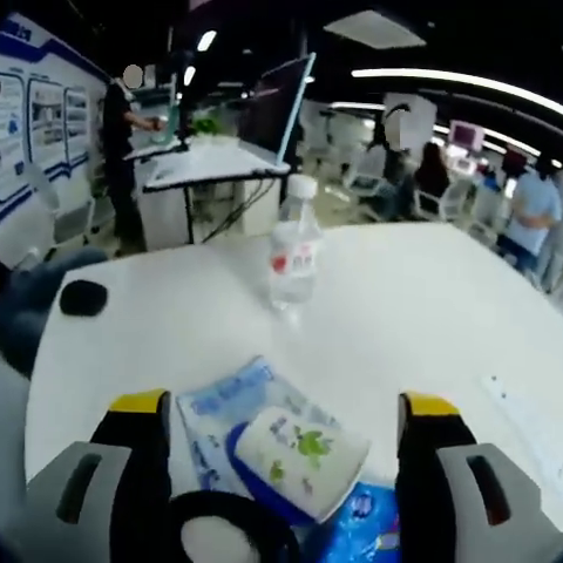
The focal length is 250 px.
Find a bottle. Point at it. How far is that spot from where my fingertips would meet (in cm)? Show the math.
Where the fingertips would meet: at (301, 387), depth ≈ 12.8 cm
Bottle: at (296, 235), depth ≈ 27.1 cm
Ahead = object depth - fingertip depth = 27.1 - 12.8 = 14.3 cm
Right of the fingertips ≈ 0.6 cm
Down from the fingertips ≈ -11.2 cm
Distance = √(ahead² + right² + down²) = √(14.3² + 0.6² + (-11.2)²) = 18.2 cm
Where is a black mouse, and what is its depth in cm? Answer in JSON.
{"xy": [82, 298], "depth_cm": 28.6}
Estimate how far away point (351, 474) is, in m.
0.116
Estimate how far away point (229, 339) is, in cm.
29.2
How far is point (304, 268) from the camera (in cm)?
29.0
